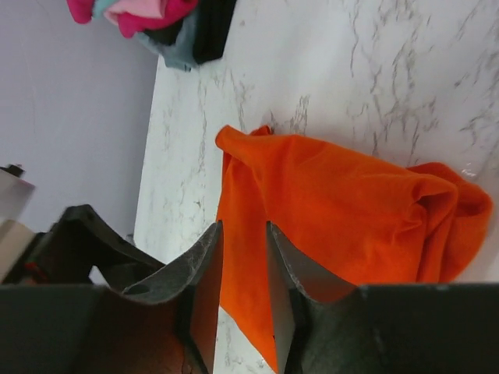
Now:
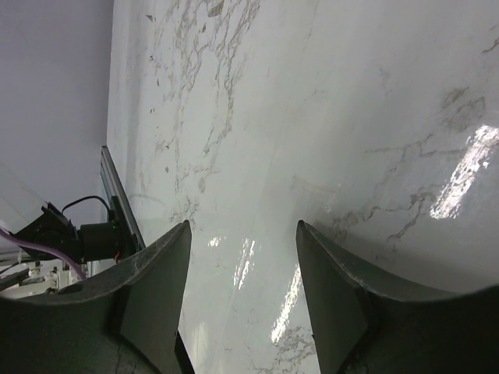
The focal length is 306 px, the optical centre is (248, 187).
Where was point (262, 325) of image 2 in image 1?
out of view
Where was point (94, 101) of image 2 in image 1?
[123, 202]
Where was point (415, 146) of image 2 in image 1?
out of view
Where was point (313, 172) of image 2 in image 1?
out of view
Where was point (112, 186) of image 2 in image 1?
hidden
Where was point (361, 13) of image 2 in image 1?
out of view
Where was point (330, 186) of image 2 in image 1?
out of view
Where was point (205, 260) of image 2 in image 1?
out of view
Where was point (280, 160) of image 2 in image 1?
out of view
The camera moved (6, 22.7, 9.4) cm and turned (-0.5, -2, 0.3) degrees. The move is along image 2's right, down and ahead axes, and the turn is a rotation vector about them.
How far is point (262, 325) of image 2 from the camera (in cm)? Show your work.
In image 1: out of view, so can't triangulate
Depth ≈ 18.7 cm
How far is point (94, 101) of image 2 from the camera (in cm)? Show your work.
In image 1: (123, 202)
Lens distortion: small
Corrected for the turn = (123, 202) rotated by (0.5, 2, -0.3) degrees = (135, 200)
Parallax in y = 200 - 101 = 99 px
Pixels from centre = 200 - 187 = 13 px
Depth = (focal length · move down - pixels from centre · move ahead) / parallax = (306 · 22.7 - 13 · 9.4) / 99 = (6946.2 - 122.2) / 99 = 6824 / 99 = 68.9 cm
